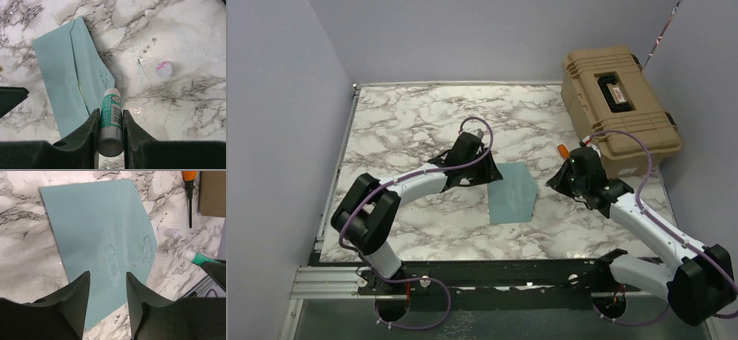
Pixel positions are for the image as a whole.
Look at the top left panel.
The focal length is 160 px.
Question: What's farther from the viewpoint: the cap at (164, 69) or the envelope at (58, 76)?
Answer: The envelope is the more distant one.

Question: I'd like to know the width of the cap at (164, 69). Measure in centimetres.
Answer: I'd estimate 1.9 cm.

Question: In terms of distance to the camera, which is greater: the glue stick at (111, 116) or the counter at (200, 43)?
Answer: It would be the counter.

